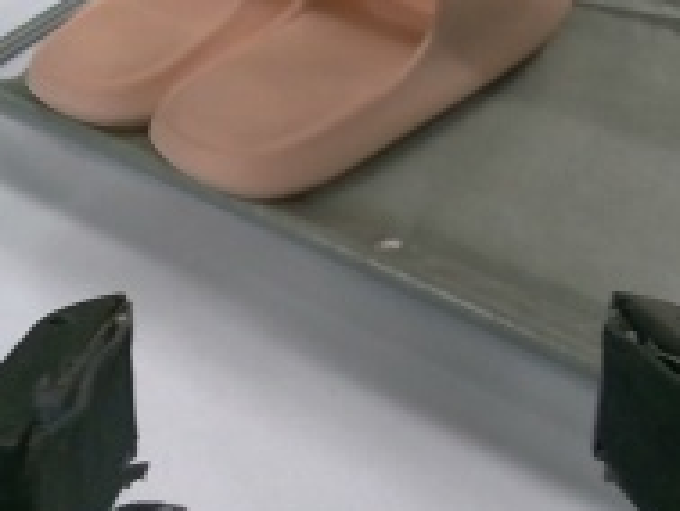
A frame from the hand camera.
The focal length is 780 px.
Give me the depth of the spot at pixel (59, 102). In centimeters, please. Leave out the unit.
37.1

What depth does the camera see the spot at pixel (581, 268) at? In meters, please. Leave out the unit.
0.305

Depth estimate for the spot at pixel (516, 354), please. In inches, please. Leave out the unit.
11.1

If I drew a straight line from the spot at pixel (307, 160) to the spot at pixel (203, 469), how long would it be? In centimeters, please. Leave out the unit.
13.4

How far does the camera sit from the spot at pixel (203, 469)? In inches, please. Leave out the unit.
10.0

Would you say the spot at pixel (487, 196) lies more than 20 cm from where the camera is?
yes

